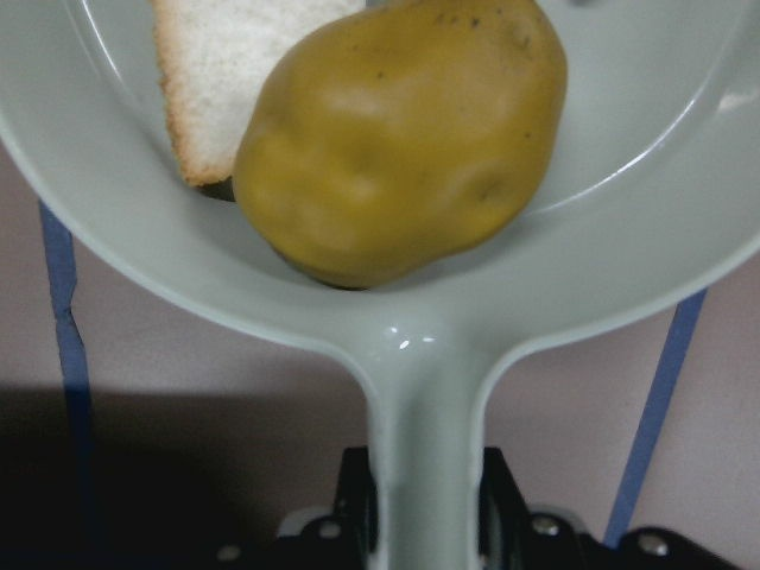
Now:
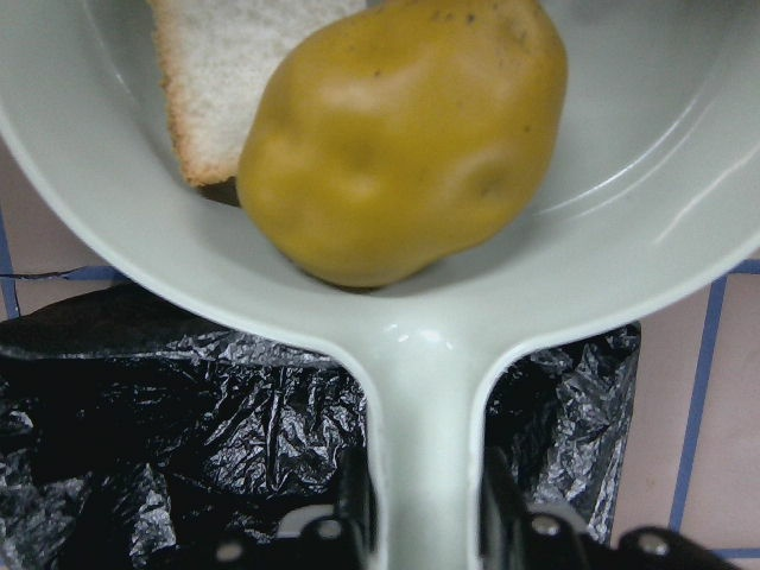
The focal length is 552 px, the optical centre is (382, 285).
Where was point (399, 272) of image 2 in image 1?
moved
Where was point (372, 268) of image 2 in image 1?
moved
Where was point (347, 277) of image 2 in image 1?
moved
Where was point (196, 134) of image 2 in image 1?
moved
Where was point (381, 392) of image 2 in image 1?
moved
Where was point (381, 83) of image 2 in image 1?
moved
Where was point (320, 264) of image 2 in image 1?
moved
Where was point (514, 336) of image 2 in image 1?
moved
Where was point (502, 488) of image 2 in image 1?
on the gripper
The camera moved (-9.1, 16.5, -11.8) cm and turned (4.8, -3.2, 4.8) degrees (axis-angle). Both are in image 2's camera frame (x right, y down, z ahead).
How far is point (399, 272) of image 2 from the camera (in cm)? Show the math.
Match in image 1: it moved, so can't triangulate
Depth by eye ≈ 14.3 cm
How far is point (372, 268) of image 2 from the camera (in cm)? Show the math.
Match in image 1: it moved, so can't triangulate
Depth by eye ≈ 13.9 cm
